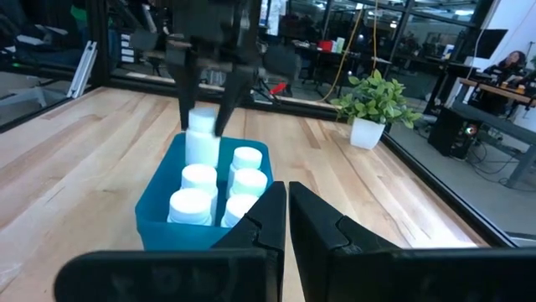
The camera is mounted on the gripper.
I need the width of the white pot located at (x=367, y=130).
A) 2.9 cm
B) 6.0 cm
B
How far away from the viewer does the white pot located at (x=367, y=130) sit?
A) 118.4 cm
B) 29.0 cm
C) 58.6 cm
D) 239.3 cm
C
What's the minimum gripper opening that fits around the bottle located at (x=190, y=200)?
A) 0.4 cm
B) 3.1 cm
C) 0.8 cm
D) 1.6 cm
B
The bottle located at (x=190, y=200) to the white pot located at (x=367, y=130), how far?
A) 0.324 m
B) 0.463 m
B
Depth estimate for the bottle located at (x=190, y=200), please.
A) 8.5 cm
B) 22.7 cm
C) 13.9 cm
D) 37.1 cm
B
